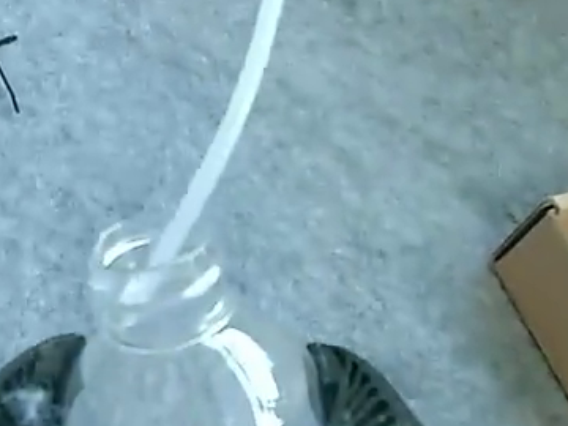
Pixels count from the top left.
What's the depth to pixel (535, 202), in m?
0.299 m
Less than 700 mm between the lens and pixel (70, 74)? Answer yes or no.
yes
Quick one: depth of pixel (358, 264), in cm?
26.2 cm
